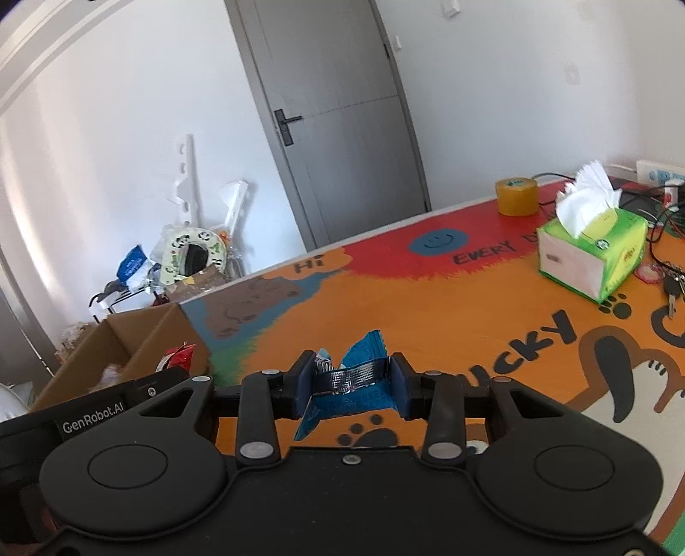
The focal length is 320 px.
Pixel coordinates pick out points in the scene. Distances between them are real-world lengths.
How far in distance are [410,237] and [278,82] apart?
155.7 centimetres

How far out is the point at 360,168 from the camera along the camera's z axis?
6.085ft

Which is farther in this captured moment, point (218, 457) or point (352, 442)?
point (352, 442)

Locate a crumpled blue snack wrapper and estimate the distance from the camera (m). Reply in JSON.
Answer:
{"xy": [349, 379], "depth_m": 0.123}

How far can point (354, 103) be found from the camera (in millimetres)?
1673

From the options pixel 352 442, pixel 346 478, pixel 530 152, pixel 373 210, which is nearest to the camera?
pixel 346 478

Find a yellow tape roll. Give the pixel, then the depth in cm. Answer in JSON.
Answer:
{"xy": [516, 197], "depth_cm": 46.7}

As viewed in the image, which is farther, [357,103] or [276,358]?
[357,103]

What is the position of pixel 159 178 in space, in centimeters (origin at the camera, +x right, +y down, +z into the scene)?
(-117.0, -63.0, 161.7)

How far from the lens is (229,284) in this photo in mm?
567

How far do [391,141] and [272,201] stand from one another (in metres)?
0.81

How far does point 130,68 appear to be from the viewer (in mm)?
1267

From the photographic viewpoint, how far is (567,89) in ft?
1.93

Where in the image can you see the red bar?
(182,355)

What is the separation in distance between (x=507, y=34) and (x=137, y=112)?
193.7 cm

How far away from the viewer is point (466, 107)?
1.14 metres

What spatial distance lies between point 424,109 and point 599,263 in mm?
1583

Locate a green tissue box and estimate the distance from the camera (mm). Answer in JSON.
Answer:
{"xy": [593, 252], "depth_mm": 241}

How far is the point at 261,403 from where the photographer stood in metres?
0.08

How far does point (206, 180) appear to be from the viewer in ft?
5.54

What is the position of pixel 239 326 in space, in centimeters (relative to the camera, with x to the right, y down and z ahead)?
(-15.7, 6.2, 42.8)
